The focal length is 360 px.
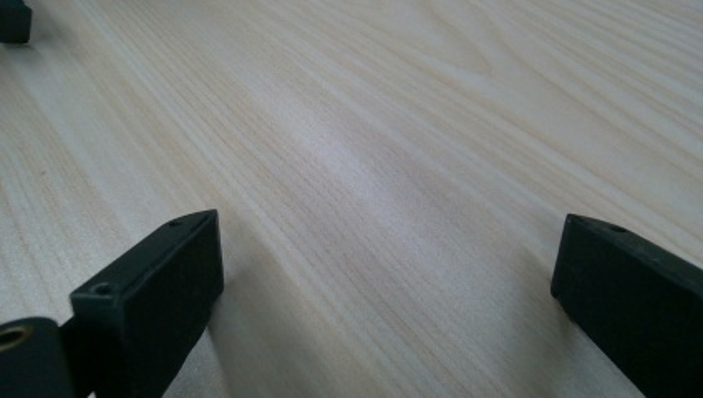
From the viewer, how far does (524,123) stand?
124mm

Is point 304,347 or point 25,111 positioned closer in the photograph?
point 304,347

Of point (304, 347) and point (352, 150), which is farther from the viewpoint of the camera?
point (352, 150)

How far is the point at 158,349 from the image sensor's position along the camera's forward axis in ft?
0.20

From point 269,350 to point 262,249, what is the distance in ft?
0.09

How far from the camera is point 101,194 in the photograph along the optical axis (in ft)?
0.37

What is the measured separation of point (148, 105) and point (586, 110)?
156 mm

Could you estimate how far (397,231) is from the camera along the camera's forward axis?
0.347 ft

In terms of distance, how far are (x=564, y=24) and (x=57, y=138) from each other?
19.8 cm

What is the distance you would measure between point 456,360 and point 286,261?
51 millimetres

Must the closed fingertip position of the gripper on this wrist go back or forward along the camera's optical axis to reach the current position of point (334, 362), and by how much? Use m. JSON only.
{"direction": "back", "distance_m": 0.023}

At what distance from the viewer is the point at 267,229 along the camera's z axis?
0.11m

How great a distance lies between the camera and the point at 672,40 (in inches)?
5.63

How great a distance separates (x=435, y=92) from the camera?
0.13 m

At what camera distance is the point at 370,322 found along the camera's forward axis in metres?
0.09

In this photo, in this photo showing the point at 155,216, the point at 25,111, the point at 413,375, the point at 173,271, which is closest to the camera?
the point at 173,271

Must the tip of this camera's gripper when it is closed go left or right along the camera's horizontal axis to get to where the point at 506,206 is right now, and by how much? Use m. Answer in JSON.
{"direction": "right", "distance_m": 0.038}

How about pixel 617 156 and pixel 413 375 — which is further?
pixel 617 156

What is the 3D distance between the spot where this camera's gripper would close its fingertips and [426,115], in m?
0.04

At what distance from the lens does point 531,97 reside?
0.13 m

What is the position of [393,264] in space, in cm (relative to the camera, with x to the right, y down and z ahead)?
(1.2, 1.8, 10.1)

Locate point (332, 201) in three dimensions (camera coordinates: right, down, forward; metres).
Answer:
(-0.006, 0.001, 0.110)

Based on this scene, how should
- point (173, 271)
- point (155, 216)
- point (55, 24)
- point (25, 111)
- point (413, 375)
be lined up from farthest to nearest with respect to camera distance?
1. point (55, 24)
2. point (25, 111)
3. point (155, 216)
4. point (413, 375)
5. point (173, 271)

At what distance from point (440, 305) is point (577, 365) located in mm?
36

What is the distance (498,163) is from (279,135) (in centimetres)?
7.3

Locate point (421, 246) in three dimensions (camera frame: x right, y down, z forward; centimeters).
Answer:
(2.0, 1.4, 10.3)

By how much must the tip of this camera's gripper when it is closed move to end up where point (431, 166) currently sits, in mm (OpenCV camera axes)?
(17, -17, 4)
